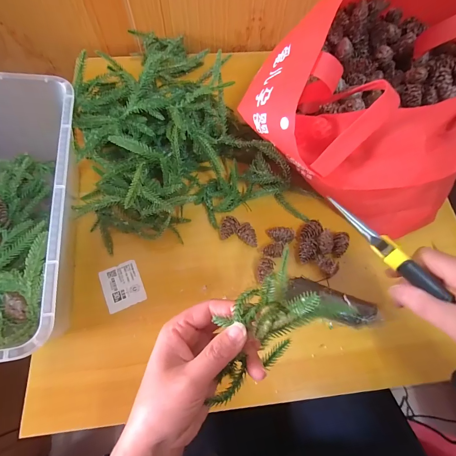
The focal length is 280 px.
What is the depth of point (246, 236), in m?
0.38
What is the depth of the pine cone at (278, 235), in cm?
39.3
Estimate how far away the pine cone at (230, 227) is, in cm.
39.7
